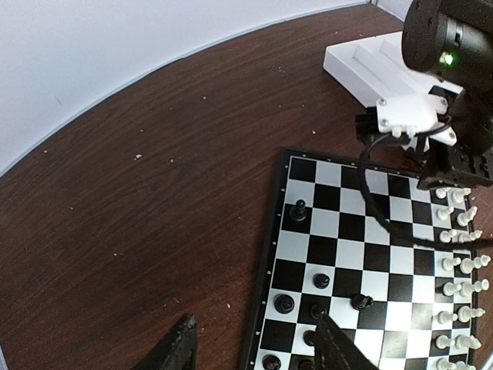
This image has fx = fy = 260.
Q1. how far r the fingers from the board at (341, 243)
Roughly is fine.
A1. 8 in.

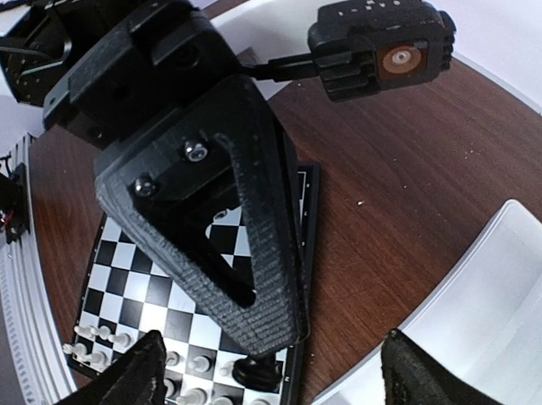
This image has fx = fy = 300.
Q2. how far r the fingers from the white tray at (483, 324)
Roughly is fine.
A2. 10 in.

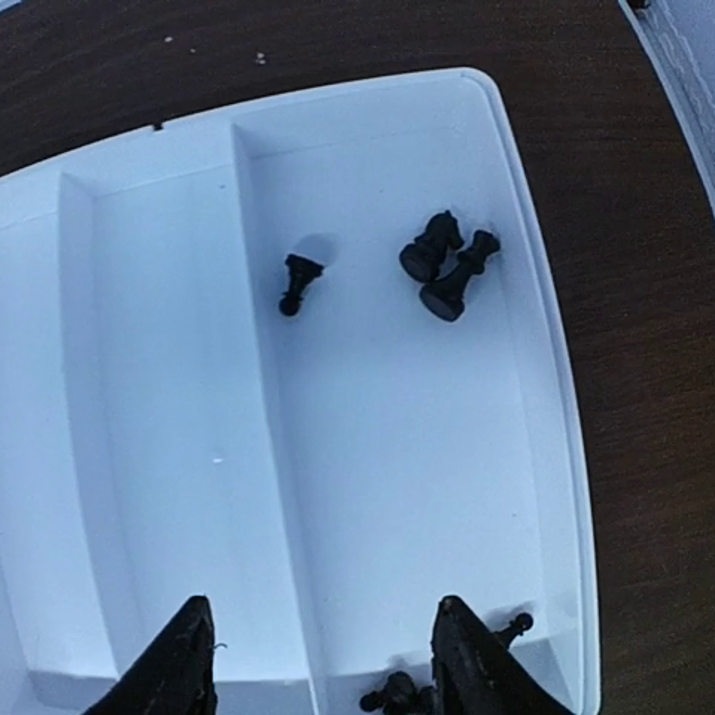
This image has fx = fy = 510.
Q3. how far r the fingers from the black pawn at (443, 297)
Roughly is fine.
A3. 5 in.

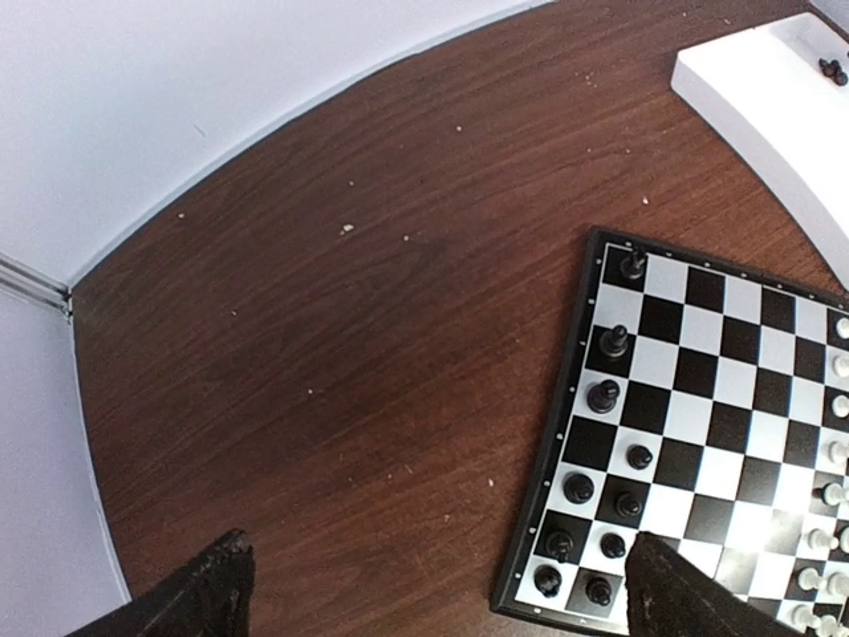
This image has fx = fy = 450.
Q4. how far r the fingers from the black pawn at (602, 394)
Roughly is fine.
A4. 8 in.

